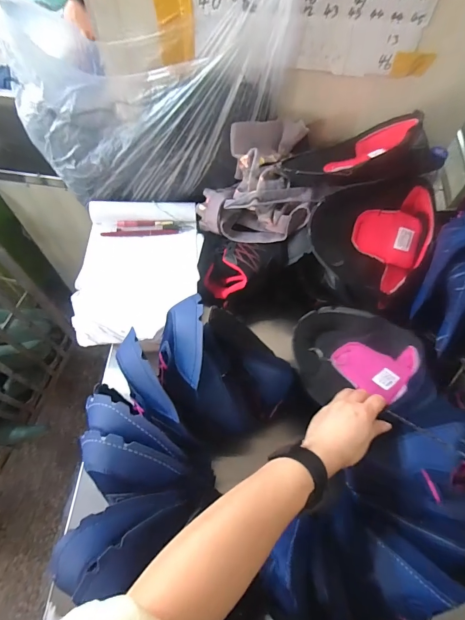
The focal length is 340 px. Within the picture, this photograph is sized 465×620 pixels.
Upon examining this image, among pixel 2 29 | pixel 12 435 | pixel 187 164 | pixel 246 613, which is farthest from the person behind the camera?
pixel 12 435

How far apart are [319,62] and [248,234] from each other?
292 mm

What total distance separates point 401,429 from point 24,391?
3.667 ft

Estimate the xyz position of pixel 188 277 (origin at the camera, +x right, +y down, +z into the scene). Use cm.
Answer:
(-7.7, -5.6, 60.5)

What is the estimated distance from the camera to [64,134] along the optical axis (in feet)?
1.903

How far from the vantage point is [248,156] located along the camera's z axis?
1.907ft

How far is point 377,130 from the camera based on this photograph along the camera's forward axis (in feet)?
2.006

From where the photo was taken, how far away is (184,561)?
245mm

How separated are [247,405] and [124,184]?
0.469m

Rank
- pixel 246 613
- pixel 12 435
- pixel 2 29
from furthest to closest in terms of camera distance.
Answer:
pixel 12 435
pixel 2 29
pixel 246 613

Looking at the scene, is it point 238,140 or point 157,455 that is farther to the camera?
point 238,140

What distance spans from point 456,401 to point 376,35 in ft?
1.921

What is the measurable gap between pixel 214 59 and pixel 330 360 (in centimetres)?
47.8

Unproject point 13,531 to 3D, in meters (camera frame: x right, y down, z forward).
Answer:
(-0.769, 0.781, 1.169)

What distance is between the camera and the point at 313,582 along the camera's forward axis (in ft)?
1.127

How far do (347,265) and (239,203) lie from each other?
21.4 cm

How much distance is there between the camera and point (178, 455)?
0.392 metres

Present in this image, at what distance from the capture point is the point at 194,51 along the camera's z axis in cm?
57.8

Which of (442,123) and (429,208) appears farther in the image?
(442,123)

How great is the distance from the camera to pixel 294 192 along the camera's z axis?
1.908ft

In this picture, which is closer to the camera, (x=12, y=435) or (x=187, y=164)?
(x=187, y=164)

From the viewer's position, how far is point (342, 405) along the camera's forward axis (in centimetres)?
40.2

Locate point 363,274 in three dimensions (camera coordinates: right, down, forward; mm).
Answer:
(228, -61, 585)
